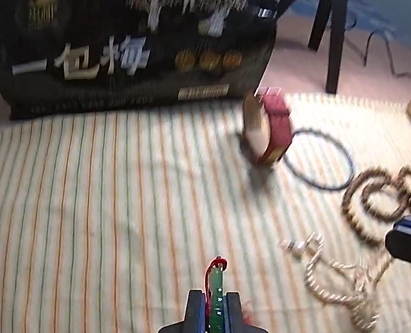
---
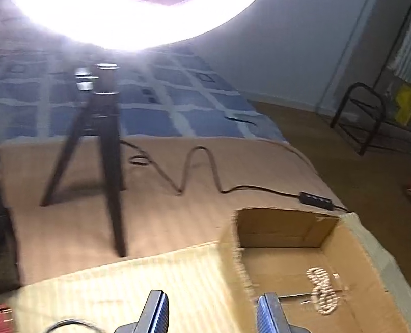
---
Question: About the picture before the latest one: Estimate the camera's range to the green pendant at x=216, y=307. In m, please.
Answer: Approx. 0.109 meters

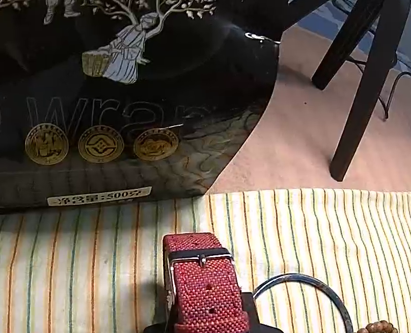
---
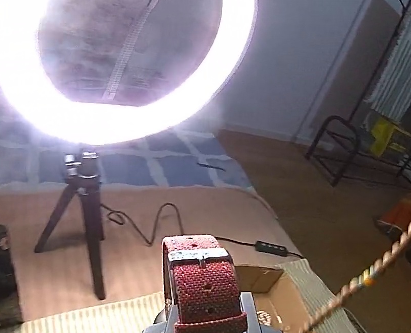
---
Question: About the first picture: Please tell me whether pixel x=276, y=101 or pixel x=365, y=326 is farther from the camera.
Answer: Pixel x=276, y=101

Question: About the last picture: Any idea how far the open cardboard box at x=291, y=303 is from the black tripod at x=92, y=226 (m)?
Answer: Approx. 0.307 meters

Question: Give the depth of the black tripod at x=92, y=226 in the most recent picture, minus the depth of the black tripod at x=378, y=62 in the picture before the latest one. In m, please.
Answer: 0.188 meters

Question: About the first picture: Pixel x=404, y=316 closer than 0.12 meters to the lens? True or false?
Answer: False

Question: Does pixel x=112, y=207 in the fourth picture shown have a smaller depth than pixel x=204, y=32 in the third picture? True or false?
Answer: False

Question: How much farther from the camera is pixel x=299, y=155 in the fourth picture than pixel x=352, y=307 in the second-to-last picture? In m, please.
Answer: 1.938 meters

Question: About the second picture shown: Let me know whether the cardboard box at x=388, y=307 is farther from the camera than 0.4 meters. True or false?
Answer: False

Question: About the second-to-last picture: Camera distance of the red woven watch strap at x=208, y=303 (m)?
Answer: Approx. 0.083 meters

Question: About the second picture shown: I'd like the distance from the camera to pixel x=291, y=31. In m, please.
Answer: Approx. 1.719 meters

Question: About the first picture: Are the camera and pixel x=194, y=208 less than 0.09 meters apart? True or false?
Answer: False

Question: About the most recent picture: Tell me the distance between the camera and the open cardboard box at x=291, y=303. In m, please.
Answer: Approx. 0.425 meters

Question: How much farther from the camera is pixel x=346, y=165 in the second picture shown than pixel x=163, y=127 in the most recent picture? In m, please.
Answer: 1.183 meters

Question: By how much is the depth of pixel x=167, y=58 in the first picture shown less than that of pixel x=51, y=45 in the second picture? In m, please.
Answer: 0.638 meters

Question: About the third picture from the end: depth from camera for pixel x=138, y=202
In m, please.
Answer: Approx. 0.409 meters

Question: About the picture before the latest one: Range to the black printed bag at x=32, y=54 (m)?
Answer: Approx. 0.085 meters

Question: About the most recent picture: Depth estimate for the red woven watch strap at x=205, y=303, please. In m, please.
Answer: Approx. 0.082 meters

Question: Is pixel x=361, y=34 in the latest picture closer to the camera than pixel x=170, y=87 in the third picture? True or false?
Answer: False

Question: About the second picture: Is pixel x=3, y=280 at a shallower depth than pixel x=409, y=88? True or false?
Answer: True

